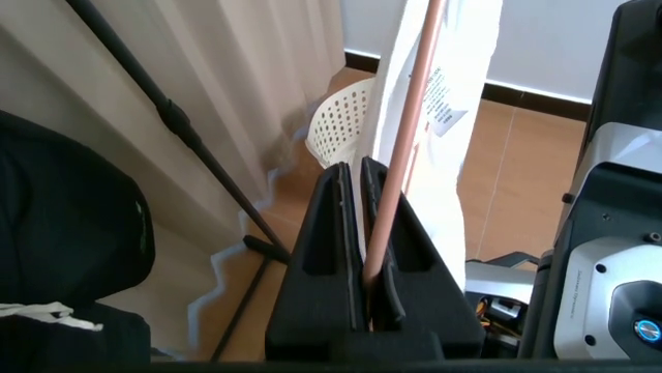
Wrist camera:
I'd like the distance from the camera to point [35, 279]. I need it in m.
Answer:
I'd estimate 0.379 meters.
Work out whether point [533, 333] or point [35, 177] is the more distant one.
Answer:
Point [35, 177] is deeper.
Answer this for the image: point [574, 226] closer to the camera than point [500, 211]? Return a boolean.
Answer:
True
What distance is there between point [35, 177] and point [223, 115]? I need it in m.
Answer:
Around 0.530 meters, point to point.
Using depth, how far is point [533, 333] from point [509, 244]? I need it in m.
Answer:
Somewhere around 0.927 meters.
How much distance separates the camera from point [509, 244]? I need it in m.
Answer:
Close to 1.117 meters.
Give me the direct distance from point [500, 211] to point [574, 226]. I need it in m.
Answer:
Close to 0.922 meters.
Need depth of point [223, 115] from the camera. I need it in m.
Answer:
Around 0.926 meters.
